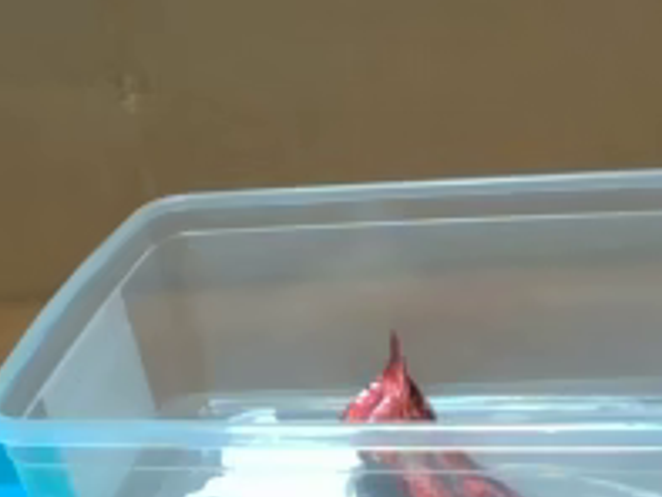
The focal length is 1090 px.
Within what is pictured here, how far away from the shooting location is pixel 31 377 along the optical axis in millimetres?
344

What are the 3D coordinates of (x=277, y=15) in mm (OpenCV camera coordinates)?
(-29, -122, 582)

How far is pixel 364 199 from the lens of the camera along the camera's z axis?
17.74 inches

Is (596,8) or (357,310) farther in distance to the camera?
(596,8)

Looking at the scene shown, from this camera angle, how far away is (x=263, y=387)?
0.492 metres

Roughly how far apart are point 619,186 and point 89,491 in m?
0.241

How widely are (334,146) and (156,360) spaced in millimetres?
203

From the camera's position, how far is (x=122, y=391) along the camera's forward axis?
41.7 cm

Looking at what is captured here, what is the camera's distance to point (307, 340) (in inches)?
18.85

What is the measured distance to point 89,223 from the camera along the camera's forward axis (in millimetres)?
638

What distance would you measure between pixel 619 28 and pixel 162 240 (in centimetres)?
27.1

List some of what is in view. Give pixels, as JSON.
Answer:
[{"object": "clear tub", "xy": [569, 424]}]

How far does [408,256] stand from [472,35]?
172mm

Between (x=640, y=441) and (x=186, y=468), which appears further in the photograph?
(x=186, y=468)

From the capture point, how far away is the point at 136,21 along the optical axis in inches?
23.16

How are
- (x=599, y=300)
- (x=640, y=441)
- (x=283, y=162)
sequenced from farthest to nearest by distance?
(x=283, y=162)
(x=599, y=300)
(x=640, y=441)

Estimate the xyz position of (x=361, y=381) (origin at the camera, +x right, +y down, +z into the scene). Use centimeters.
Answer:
(1.3, 5.9, 48.4)

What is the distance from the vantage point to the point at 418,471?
0.289m
